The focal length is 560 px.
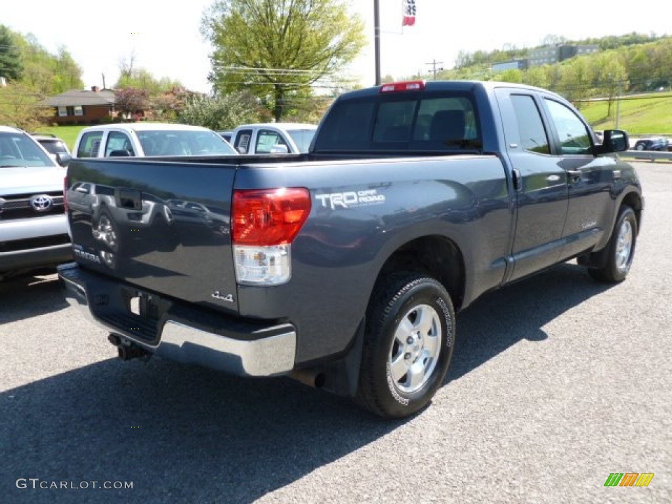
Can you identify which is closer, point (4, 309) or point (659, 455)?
point (659, 455)

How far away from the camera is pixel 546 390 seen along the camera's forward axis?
11.6 ft

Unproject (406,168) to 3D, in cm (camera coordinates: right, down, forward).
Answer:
(38, -45, 301)

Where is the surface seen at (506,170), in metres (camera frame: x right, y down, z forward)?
(1.15, -0.55, 3.78)

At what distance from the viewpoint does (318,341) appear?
265cm

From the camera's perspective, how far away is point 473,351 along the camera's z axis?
13.8ft

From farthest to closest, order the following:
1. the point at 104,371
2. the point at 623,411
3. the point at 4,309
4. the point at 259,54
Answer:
1. the point at 259,54
2. the point at 4,309
3. the point at 104,371
4. the point at 623,411

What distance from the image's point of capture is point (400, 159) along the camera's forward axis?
9.91 ft

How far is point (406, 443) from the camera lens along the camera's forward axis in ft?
9.80

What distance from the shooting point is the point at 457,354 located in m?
4.17

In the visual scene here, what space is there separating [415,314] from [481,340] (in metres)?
1.40

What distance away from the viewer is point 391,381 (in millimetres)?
3049

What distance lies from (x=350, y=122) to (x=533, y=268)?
188cm

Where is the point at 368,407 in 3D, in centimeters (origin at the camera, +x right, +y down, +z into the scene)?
(18, 85, 306)

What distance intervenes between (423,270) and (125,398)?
203cm

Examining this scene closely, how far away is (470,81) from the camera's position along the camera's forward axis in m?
4.07

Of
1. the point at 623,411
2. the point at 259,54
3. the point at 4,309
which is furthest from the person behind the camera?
the point at 259,54

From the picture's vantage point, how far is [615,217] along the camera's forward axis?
5.48 metres

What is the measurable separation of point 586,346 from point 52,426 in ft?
12.1

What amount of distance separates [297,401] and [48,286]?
4082mm

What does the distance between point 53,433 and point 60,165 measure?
4.75 metres

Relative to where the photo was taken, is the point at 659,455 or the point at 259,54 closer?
the point at 659,455
